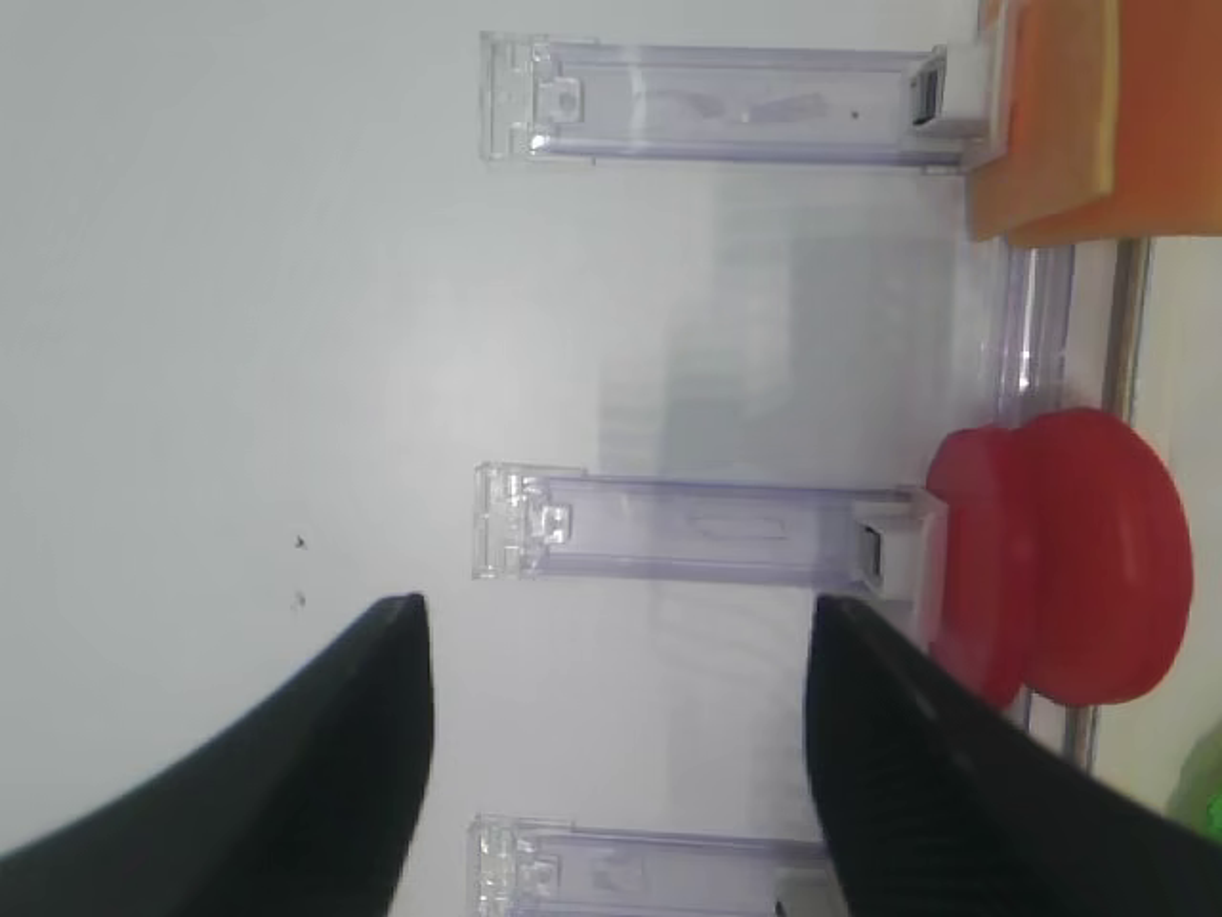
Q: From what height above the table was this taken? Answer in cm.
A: About 31.2 cm.
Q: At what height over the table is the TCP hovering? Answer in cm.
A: About 19.5 cm.
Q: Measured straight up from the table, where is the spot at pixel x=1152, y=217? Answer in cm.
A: About 7.6 cm.
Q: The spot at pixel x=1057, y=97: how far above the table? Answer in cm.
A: About 7.0 cm.
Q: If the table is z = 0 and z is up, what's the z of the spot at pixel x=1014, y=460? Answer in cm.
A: About 6.7 cm.
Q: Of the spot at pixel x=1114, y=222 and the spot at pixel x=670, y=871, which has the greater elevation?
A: The spot at pixel x=1114, y=222.
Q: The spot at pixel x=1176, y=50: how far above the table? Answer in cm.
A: About 8.6 cm.
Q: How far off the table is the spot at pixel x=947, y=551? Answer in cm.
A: About 5.0 cm.
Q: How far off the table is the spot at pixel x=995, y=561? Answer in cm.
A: About 7.6 cm.
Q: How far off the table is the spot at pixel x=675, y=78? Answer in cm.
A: About 0.0 cm.
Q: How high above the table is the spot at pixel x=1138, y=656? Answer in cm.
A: About 7.7 cm.
